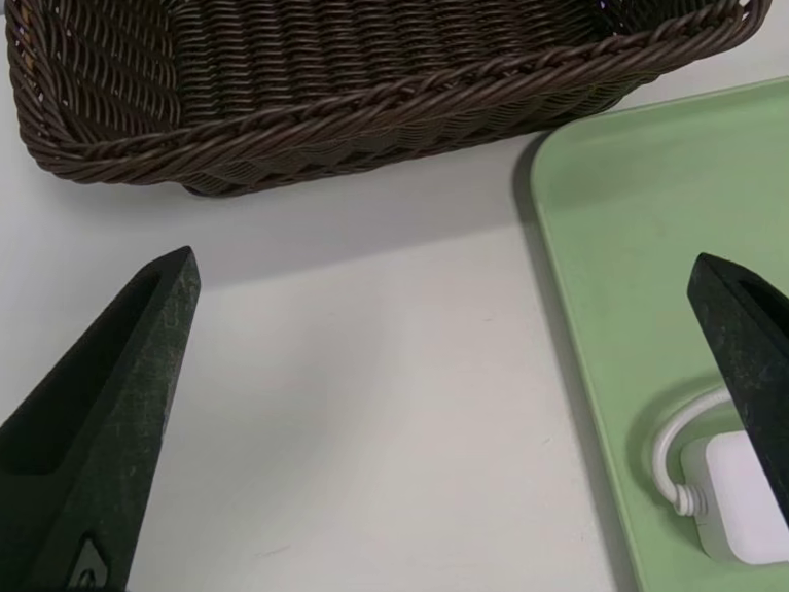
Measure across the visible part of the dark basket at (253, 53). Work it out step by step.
True span ≈ 27.1 cm
Edges: (9, 55), (706, 55)
Span in the image = 706 - 9 = 697 px
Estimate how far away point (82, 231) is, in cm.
35.6
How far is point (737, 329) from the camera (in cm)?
10.8
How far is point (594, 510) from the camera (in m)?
0.282
